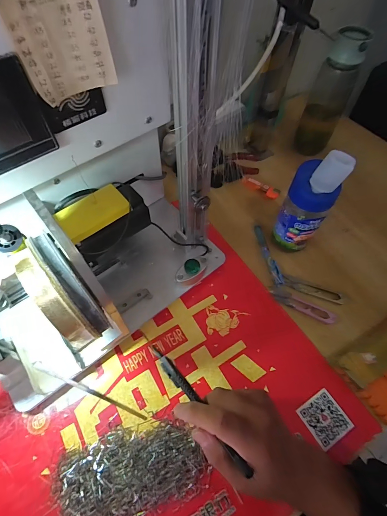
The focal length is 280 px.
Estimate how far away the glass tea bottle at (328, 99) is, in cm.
54.3
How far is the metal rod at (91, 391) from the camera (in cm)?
35.4
